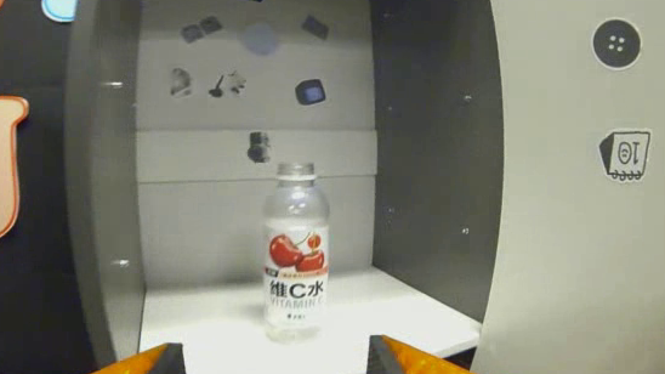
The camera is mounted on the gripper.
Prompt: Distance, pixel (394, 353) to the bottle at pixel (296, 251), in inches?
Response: About 8 inches apart.

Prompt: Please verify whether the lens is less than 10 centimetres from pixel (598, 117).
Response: no

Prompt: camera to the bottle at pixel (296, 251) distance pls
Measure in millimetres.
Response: About 349 millimetres.

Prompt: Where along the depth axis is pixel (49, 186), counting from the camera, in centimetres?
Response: Its depth is about 56 centimetres.

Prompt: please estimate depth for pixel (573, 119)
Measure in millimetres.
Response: 276 millimetres, roughly.

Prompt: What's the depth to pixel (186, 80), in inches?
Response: Roughly 19 inches from the viewpoint.

